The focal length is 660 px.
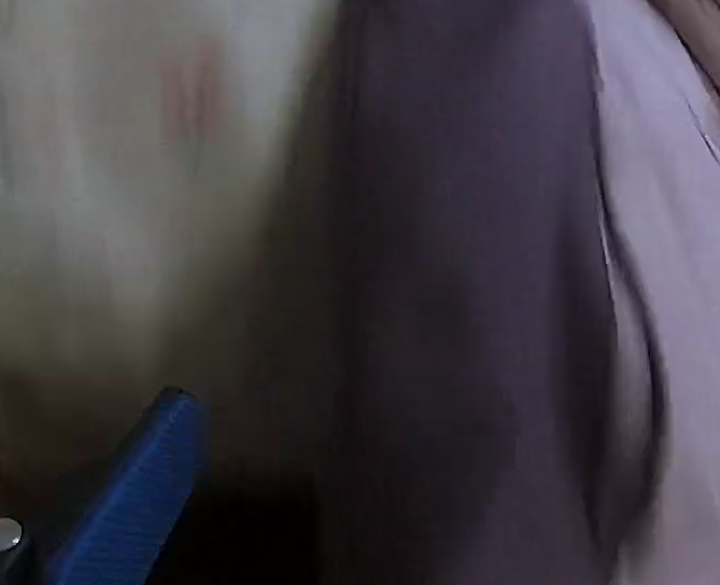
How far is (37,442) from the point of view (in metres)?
0.107

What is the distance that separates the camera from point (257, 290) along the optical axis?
14.0 centimetres

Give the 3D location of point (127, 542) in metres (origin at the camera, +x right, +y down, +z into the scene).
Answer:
(-0.035, 0.037, 0.089)

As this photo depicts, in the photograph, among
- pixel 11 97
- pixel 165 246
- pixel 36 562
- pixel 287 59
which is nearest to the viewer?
pixel 36 562

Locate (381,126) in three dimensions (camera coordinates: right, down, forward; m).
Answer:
(0.004, -0.037, 0.147)

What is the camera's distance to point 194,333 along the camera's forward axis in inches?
5.10

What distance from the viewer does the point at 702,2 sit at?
0.289 metres

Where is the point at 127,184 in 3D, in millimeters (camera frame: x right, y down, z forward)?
(-45, -19, 120)

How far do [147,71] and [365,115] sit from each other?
5.2cm

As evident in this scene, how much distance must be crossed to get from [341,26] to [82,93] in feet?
0.242

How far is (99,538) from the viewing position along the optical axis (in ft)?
0.265

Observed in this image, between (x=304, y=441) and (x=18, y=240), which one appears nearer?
(x=18, y=240)

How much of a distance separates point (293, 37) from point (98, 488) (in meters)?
0.107

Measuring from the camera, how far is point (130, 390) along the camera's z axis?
12.0 cm

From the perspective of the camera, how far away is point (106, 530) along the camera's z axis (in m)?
0.083

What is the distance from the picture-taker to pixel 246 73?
5.42 inches

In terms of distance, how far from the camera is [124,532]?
0.088 metres

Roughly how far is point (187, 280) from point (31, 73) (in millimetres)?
50

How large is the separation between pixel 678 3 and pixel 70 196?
0.981 feet

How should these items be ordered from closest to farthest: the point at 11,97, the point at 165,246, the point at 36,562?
1. the point at 36,562
2. the point at 11,97
3. the point at 165,246

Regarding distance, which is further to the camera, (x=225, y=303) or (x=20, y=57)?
(x=225, y=303)
